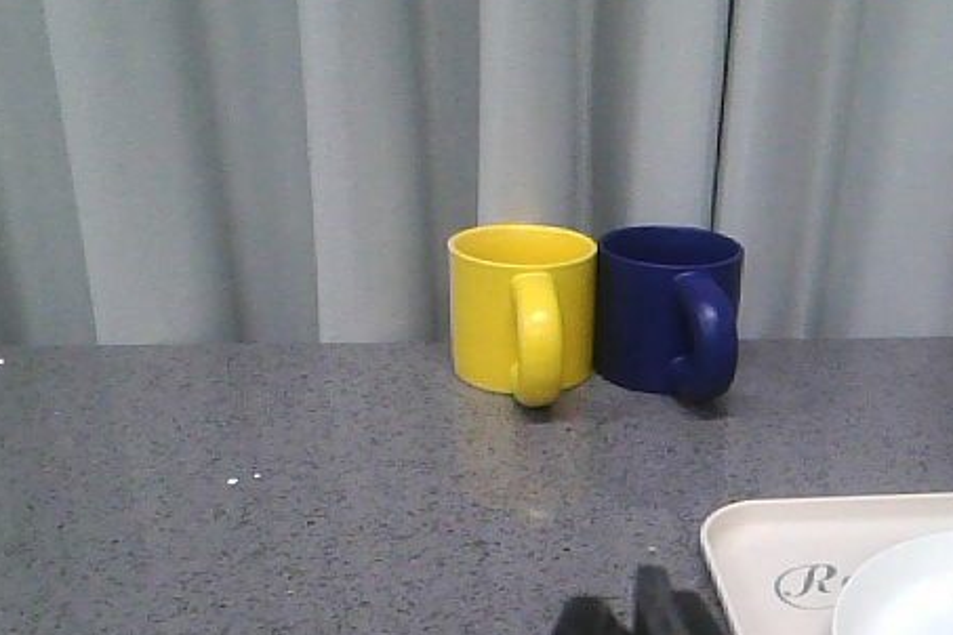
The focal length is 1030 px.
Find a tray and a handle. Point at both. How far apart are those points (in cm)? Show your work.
Tray: pixel (783, 558), depth ~ 46.7 cm
Handle: pixel (535, 371), depth ~ 56.9 cm
Difference in the image plane ~ 15.2 cm
Depth difference = 56.9 - 46.7 = 10.2 cm
Total distance = sqrt(difference in the image plane**2 + depth difference**2) = sqrt(15.2**2 + 10.2**2) = 18.3 cm
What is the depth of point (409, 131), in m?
0.64
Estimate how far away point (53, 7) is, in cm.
56.9
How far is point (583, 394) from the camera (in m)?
0.62
